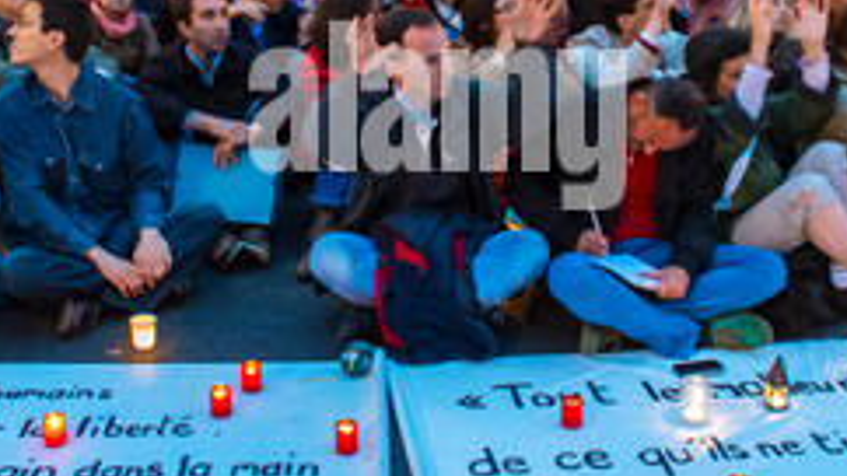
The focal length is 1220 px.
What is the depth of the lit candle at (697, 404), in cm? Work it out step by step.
Edges: (697, 375), (697, 426)
True size ≈ 16.8 cm
Size in the image = 426 - 375 = 51 px
Distance = focal length · true size / size in the image = 1220 · 16.8 / 51 = 401.9 cm
